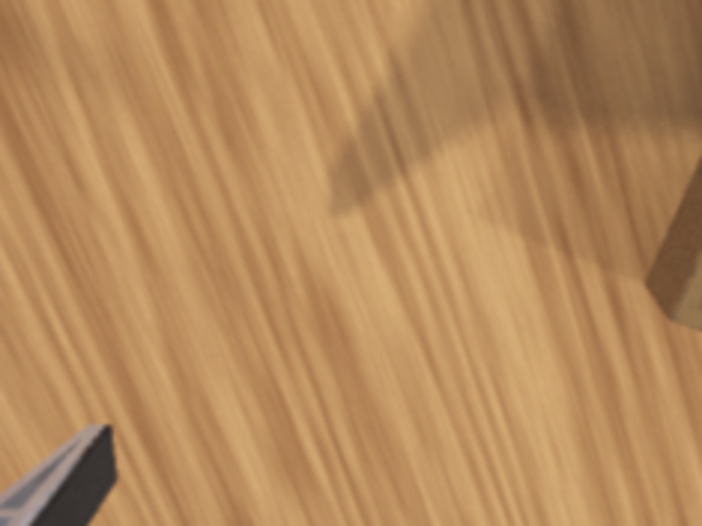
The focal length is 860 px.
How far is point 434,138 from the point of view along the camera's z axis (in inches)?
7.76

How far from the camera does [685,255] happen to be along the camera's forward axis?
18.1cm

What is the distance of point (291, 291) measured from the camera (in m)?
0.212

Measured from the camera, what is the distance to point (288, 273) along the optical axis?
0.211 meters

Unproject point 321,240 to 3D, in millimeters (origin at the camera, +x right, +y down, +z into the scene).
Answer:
(-7, -6, 207)

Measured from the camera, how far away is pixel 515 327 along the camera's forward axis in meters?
0.209

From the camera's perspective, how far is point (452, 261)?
20.6cm

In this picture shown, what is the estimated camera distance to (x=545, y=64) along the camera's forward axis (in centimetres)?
18.9

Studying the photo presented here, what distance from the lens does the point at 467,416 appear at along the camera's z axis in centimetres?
21.7

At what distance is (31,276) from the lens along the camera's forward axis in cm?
21.8
